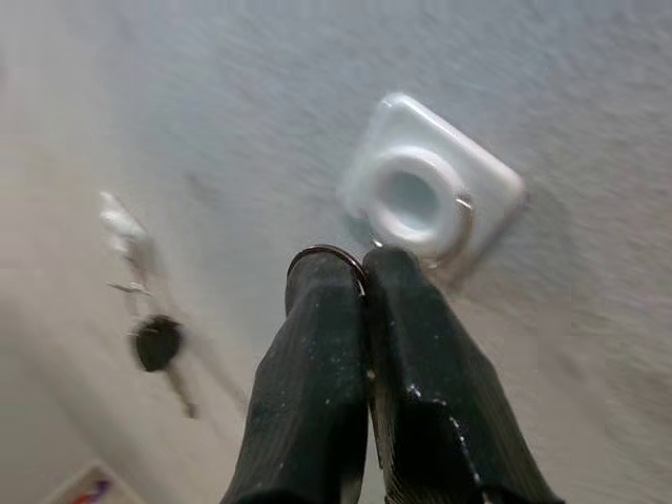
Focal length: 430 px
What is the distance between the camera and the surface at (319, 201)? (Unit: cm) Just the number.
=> 13.9
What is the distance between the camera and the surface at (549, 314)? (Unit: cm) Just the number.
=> 10.5
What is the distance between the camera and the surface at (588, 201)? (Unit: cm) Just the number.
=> 8.7
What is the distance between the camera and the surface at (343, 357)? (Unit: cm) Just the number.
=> 6.2
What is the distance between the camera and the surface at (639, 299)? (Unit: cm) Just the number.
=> 8.9
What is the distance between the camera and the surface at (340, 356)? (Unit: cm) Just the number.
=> 6.2
